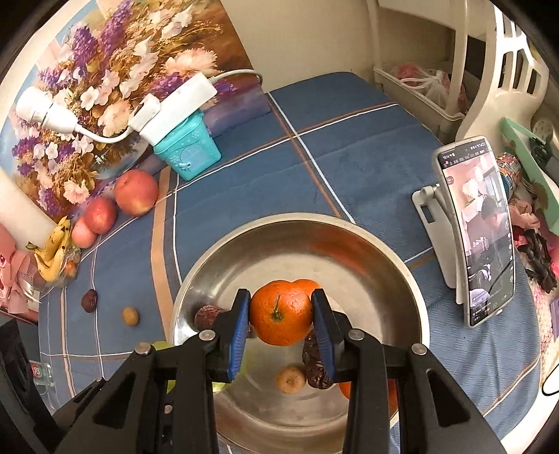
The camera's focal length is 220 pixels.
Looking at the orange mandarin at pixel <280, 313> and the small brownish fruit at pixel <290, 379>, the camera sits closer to the orange mandarin.
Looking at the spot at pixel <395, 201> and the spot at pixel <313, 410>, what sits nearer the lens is the spot at pixel <313, 410>.
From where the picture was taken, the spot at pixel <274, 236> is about 206 mm away.
